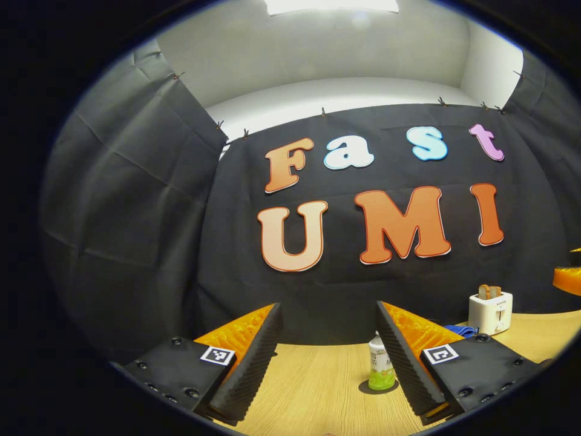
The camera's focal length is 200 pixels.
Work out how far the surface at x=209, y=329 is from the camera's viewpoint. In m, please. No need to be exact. about 0.76m
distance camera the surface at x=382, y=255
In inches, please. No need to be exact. about 24in
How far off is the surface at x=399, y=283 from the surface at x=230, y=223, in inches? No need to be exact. about 31in
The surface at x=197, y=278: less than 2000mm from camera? yes
